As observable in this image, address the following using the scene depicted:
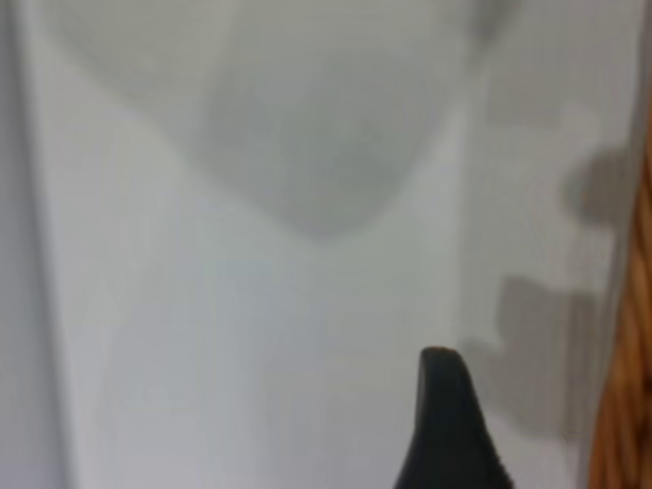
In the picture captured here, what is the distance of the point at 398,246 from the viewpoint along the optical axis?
0.813ft

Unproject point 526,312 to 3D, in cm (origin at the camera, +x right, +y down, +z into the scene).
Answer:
(7.1, 2.2, 23.2)

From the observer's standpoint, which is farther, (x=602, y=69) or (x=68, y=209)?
(x=68, y=209)

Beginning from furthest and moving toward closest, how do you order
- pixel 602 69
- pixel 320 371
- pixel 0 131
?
pixel 0 131, pixel 320 371, pixel 602 69

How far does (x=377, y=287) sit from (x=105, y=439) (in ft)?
0.599

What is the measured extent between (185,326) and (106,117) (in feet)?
0.364

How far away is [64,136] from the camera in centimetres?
32.6

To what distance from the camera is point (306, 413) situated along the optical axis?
0.903ft

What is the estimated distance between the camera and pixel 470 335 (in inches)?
9.44

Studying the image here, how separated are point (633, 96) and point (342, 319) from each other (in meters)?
0.136

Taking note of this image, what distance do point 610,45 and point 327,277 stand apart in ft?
0.444

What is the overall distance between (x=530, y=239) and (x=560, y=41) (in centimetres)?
7.0

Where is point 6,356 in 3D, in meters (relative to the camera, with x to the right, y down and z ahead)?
(-0.181, 0.058, 0.351)

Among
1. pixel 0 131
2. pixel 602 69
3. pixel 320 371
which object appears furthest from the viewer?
pixel 0 131

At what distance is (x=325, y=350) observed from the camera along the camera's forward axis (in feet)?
0.879

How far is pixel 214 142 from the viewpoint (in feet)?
0.926

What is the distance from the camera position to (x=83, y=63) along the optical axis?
12.37 inches

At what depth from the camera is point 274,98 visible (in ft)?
0.871

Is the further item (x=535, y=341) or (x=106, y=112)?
(x=106, y=112)

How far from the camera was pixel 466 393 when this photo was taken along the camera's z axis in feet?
0.350

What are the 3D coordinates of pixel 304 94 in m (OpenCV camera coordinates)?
(-0.012, -0.065, 0.259)

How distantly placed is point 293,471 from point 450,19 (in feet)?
0.656
